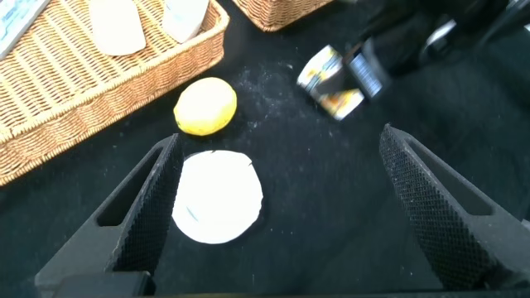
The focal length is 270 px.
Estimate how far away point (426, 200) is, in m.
0.091
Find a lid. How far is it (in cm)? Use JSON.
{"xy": [217, 197], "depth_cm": 30.2}
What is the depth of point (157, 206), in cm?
9.0
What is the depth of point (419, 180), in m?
0.095
